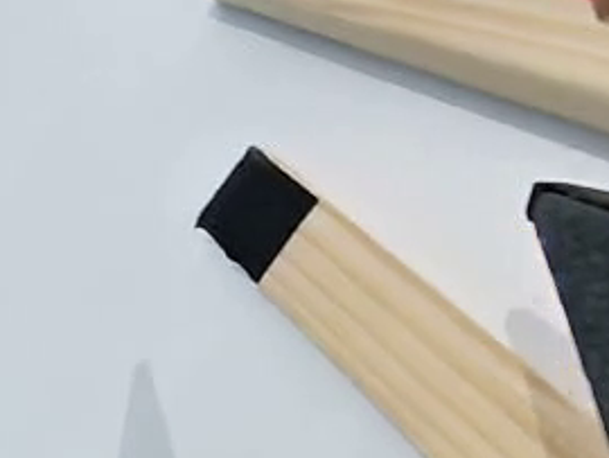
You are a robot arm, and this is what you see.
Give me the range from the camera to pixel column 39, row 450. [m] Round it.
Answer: 0.18 metres.
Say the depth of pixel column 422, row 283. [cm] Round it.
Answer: 14 centimetres.
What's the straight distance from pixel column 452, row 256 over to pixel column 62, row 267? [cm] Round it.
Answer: 11 centimetres.
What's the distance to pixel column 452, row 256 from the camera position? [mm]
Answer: 149 millimetres.
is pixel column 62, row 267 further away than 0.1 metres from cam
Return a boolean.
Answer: True
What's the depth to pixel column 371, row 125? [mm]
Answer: 163 millimetres.
